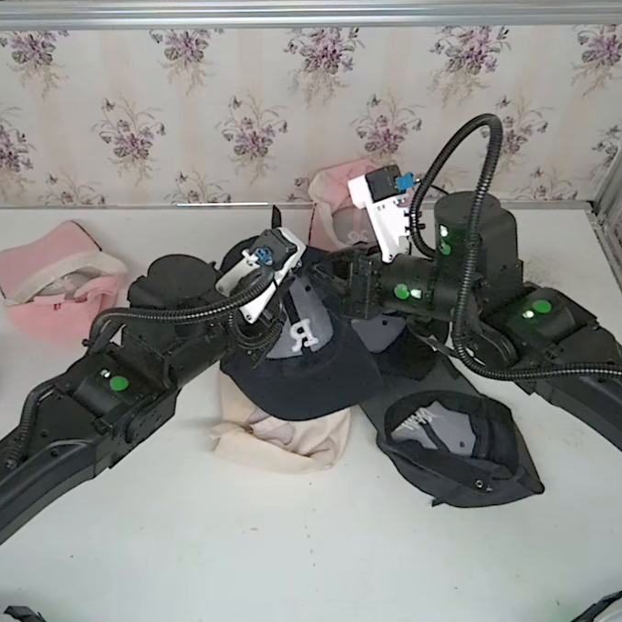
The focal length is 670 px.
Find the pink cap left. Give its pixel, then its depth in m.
(56, 286), 1.115 m
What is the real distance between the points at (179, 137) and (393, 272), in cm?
63.2
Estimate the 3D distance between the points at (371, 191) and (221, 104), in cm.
54.4
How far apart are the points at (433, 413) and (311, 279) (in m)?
0.355
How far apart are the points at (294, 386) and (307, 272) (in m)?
0.177
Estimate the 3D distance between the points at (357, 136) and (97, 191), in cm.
48.8
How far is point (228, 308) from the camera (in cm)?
49.3
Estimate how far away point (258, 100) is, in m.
1.131
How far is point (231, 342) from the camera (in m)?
0.633
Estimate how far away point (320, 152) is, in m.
1.216
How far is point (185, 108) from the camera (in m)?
1.133
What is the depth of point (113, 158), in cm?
120.2
